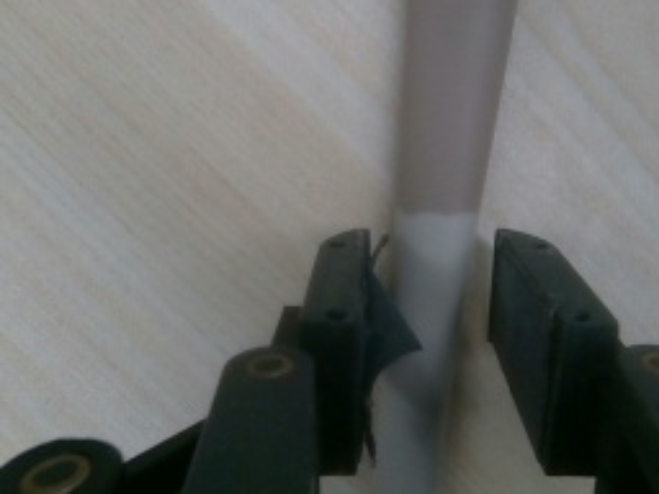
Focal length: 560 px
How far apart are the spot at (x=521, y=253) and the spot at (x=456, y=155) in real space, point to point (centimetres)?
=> around 1.9 centimetres
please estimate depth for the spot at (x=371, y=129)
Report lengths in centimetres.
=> around 11.7 centimetres
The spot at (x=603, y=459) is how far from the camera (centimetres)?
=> around 6.9 centimetres
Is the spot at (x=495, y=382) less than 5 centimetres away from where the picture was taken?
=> no
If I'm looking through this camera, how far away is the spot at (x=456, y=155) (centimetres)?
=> around 9.0 centimetres
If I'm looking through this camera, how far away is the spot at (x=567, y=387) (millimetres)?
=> around 70 millimetres
